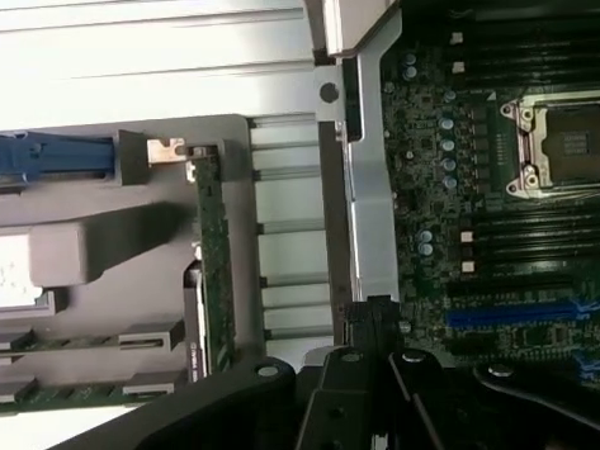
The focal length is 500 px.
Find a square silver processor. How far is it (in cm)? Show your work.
Pixel: (576, 136)
Endpoints: (571, 92), (577, 195)
Apparent span = sqrt((577 - 571)^2 + (195 - 92)^2) = 103 px
Real span: about 7.3 cm
Distance = focal length * real span / apparent span = 500 * 7.3 / 103 = 35.4 cm
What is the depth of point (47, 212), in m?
0.36
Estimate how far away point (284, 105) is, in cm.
37.2
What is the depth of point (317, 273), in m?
0.37
